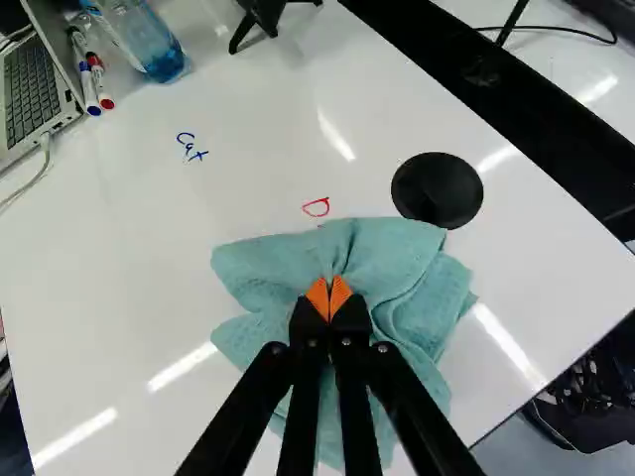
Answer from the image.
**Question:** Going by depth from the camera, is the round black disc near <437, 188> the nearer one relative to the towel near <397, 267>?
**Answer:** no

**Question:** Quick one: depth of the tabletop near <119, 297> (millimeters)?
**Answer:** about 251 millimeters

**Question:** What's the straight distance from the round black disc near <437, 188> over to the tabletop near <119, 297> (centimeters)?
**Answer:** about 35.3 centimeters

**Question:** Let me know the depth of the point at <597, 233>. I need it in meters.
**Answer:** about 0.205 meters

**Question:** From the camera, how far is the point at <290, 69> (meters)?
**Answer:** about 0.313 meters

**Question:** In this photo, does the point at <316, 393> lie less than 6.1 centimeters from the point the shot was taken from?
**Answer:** no

